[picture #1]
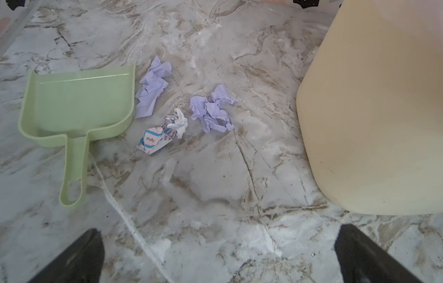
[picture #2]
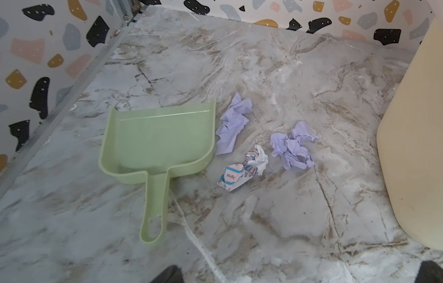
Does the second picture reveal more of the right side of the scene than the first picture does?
no
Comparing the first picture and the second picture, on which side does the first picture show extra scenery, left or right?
right
